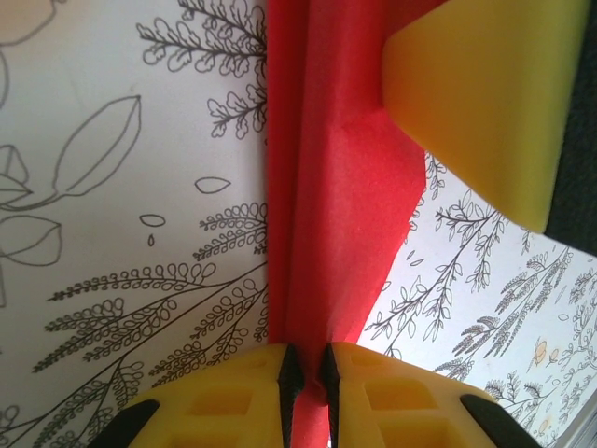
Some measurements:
> the folded paper plane near <326, 187> less than 30 millimeters from the end effector fingertips
No.
